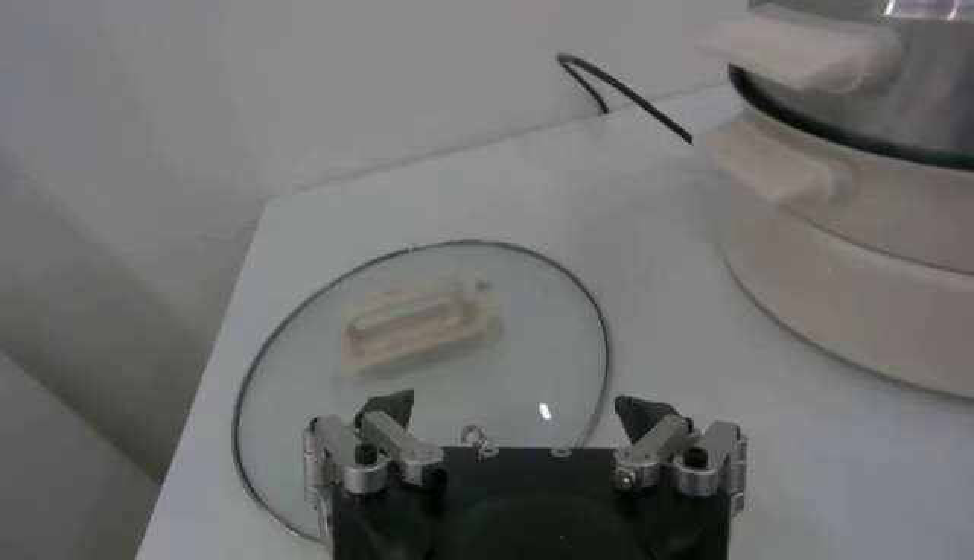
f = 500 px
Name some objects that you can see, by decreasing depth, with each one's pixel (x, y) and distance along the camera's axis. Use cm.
1. black power cord: [569, 63], 53.4 cm
2. glass lid: [504, 341], 37.4 cm

